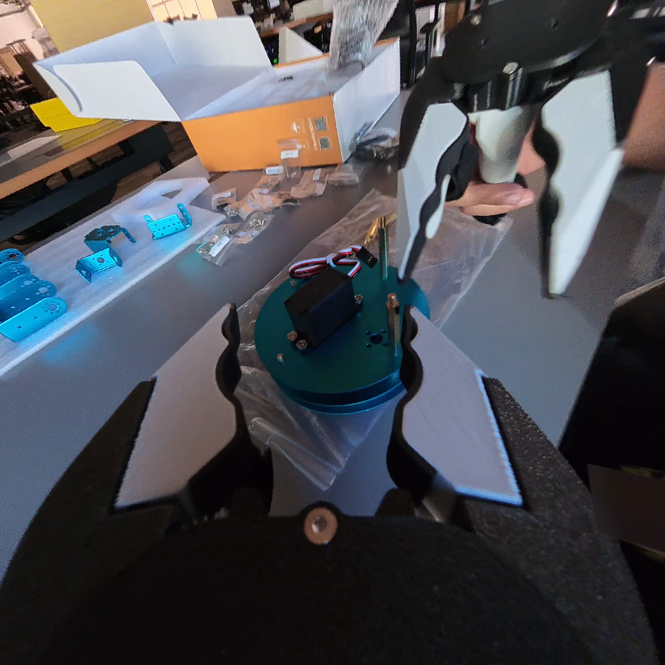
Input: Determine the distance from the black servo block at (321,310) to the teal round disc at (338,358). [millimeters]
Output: Roughly 31 millimeters.
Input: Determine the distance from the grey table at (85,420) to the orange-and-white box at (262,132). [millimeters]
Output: Roughly 454 millimeters.
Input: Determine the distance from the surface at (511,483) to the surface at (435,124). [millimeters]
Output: Roughly 179 millimeters.
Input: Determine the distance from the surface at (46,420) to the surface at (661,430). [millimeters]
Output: Roughly 548 millimeters.
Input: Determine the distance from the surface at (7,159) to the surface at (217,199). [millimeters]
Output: Roughly 1218 millimeters.
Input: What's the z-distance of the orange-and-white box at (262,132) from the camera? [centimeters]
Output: That's 46.3 centimeters.
